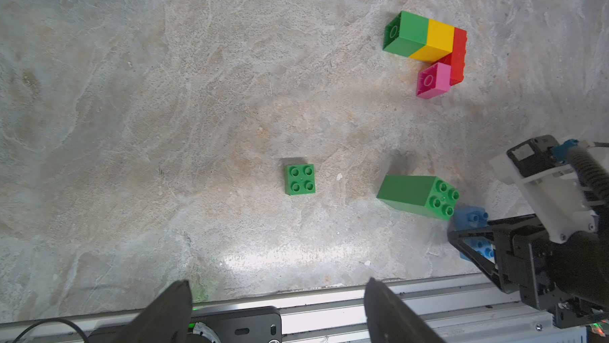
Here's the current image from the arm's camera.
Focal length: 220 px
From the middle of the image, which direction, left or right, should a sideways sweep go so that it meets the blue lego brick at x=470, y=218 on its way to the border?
Right.

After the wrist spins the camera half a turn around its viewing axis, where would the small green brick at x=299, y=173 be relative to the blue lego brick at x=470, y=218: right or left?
Right.

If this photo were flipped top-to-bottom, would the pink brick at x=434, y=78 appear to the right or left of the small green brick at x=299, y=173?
Right.

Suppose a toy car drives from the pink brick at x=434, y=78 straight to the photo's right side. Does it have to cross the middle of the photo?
No.

